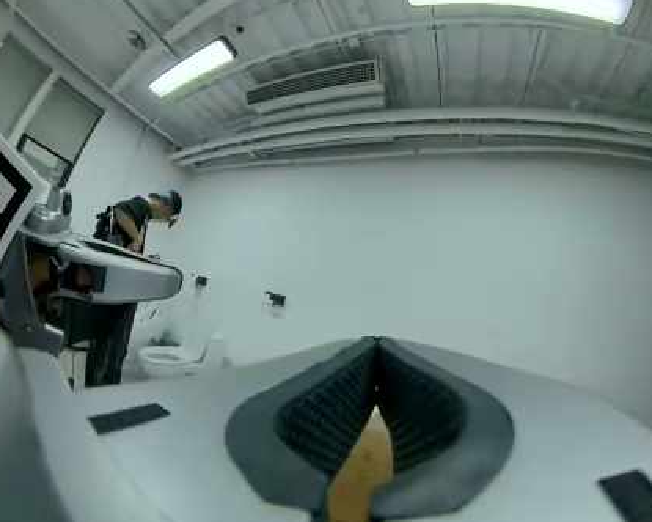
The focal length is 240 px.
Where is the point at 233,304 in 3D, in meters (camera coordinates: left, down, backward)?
(0.914, 0.430, -2.374)

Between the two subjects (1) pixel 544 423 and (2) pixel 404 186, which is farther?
(2) pixel 404 186

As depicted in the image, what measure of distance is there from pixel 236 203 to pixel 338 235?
4.637ft

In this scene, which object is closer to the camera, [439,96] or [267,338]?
[439,96]

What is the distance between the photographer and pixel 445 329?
4.882 ft

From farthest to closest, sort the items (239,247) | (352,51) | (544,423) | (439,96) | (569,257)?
(239,247)
(439,96)
(352,51)
(569,257)
(544,423)

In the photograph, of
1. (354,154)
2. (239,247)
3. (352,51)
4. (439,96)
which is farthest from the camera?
(239,247)

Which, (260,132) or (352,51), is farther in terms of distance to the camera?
(260,132)

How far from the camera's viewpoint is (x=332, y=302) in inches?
75.46

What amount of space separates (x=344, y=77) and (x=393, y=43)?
438 mm

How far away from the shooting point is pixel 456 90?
1.411 meters

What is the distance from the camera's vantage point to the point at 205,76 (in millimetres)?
1818

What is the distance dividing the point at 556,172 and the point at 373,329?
6.455ft

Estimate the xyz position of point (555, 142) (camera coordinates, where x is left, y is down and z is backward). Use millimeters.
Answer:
(-1823, -926, -1196)

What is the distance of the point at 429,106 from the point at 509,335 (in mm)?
1979

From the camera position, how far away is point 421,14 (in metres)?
0.919

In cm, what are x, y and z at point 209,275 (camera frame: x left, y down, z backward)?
(128.3, 18.2, -262.4)

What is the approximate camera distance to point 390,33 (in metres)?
1.122

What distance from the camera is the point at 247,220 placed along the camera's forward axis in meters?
2.561

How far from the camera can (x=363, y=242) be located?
1905 mm

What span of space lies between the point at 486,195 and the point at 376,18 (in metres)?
1.530

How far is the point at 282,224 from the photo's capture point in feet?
7.639

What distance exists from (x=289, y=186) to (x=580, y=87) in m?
2.801
